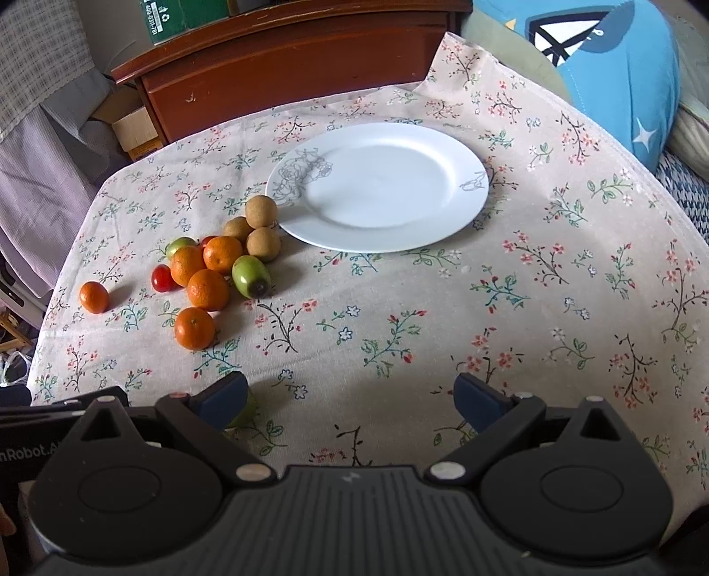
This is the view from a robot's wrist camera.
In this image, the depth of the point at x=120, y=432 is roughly 61 millimeters.
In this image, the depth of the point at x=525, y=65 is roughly 251 millimeters.
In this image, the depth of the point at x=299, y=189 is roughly 298 millimeters.
